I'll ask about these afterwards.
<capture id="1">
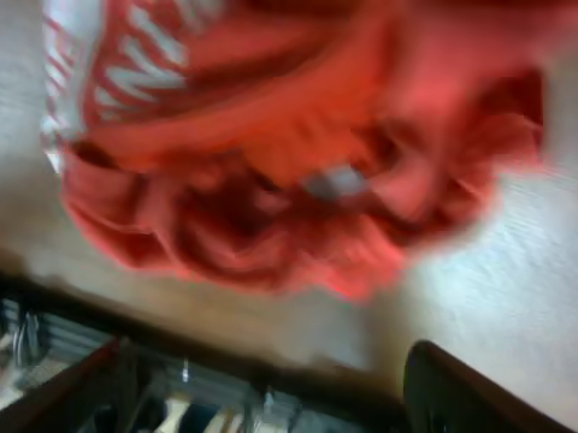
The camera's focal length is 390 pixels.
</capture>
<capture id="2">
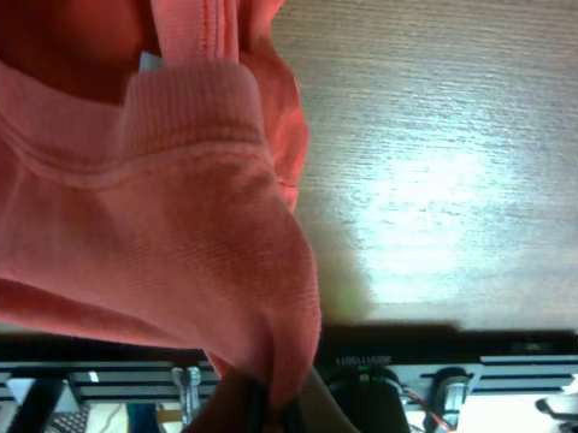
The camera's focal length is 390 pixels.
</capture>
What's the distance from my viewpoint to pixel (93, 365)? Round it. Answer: about 29 centimetres
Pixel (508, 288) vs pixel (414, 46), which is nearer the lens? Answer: pixel (414, 46)
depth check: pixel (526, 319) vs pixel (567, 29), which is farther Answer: pixel (526, 319)
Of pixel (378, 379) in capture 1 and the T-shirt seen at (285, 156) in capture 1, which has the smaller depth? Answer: the T-shirt seen at (285, 156) in capture 1
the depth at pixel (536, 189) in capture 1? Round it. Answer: about 23 centimetres
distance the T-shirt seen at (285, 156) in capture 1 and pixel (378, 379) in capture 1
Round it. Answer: about 25 centimetres
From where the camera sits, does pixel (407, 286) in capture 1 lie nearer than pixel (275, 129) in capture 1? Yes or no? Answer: no
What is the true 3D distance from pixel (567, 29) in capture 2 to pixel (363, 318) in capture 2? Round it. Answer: about 22 centimetres
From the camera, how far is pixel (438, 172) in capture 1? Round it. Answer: about 17 centimetres
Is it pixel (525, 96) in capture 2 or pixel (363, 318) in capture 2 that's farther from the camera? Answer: pixel (363, 318) in capture 2
